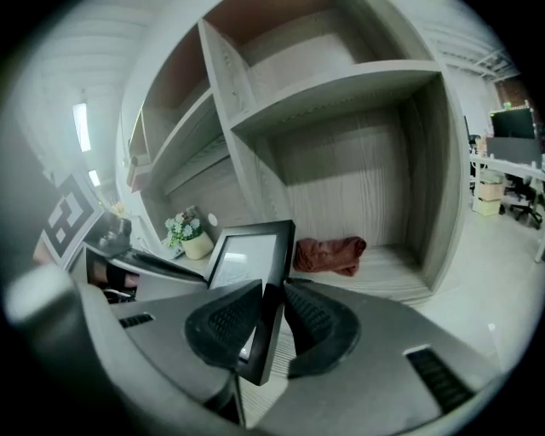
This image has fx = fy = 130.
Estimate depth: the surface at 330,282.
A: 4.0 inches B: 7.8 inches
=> B: 7.8 inches
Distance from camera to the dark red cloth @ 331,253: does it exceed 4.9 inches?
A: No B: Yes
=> B: Yes
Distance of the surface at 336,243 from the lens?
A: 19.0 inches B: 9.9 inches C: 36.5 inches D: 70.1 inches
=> B: 9.9 inches
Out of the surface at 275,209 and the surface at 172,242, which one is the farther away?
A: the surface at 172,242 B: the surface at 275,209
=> A: the surface at 172,242
